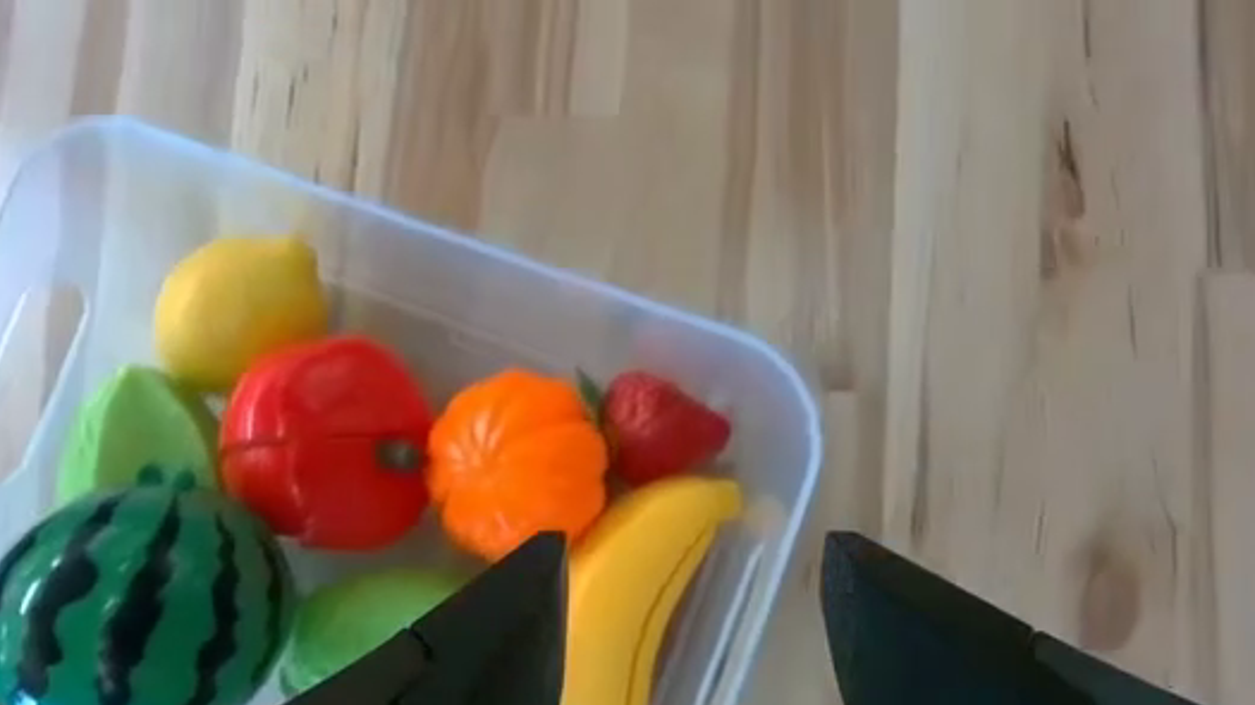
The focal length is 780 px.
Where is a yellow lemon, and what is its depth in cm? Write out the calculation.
Pixel: (242, 297)
Endpoints: (158, 350), (314, 260)
Size in the image = √((314 − 158)² + (350 − 260)²) = 180 px
Actual size ≈ 4.8 cm
Depth = focal length × actual size ÷ size in the image = 780 × 4.8 ÷ 180 = 20.8 cm
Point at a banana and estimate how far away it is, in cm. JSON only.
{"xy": [637, 560], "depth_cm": 19.8}
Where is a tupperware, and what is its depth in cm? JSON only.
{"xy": [125, 194], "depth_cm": 24.3}
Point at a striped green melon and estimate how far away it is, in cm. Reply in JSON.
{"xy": [137, 601], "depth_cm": 15.7}
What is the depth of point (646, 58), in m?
0.229
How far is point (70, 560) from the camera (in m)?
0.157
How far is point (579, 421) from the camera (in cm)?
20.3
